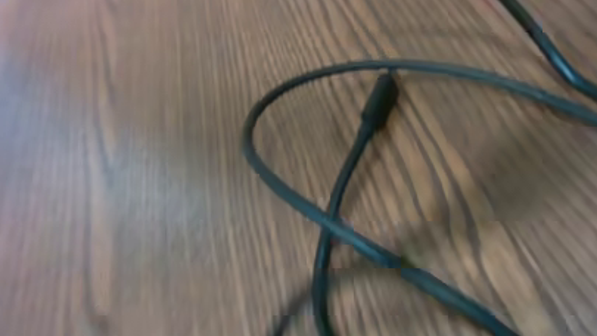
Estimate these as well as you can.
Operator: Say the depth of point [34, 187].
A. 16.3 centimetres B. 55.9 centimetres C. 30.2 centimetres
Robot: C. 30.2 centimetres
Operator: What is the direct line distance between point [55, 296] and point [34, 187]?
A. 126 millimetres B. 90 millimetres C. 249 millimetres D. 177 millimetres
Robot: B. 90 millimetres
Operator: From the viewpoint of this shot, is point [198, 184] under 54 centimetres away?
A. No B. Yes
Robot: B. Yes
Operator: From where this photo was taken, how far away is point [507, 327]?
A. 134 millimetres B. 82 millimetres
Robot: A. 134 millimetres
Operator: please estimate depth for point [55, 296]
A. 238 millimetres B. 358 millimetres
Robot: A. 238 millimetres
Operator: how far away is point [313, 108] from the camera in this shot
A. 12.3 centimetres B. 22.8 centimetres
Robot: B. 22.8 centimetres
